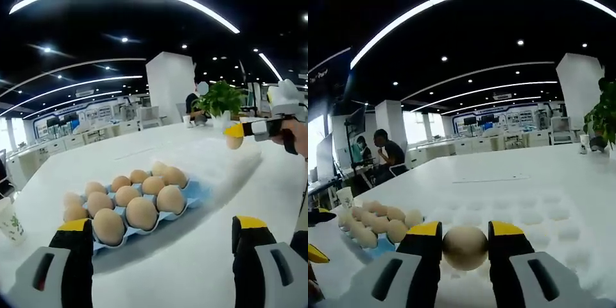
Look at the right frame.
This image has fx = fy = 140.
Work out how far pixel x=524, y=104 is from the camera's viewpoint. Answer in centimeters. Looks like 532 cm.
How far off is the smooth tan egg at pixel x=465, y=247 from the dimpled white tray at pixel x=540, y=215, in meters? About 0.17 m.
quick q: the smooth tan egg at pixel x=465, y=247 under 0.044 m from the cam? no
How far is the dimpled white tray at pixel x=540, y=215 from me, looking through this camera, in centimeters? Looks like 19 cm.
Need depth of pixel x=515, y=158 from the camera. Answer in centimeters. About 70 cm from the camera.
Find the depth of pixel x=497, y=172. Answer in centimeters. Depth: 53 cm.
